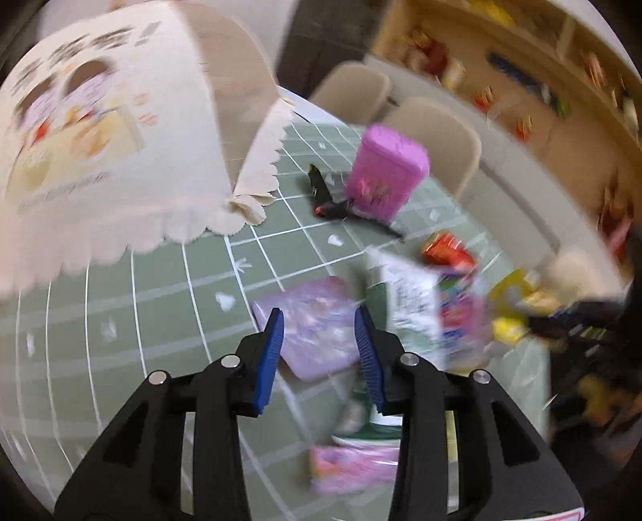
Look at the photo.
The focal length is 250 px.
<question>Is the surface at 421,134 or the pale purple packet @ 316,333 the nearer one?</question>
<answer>It looks like the pale purple packet @ 316,333 is nearer.</answer>
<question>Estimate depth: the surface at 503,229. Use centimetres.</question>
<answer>That's 82.6 centimetres.</answer>
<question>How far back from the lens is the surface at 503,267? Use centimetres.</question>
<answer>Depth: 33.6 centimetres.</answer>
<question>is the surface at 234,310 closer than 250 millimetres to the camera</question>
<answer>Yes.</answer>
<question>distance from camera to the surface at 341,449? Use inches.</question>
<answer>Somewhere near 4.8 inches.</answer>
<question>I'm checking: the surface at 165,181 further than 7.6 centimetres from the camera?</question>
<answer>Yes.</answer>
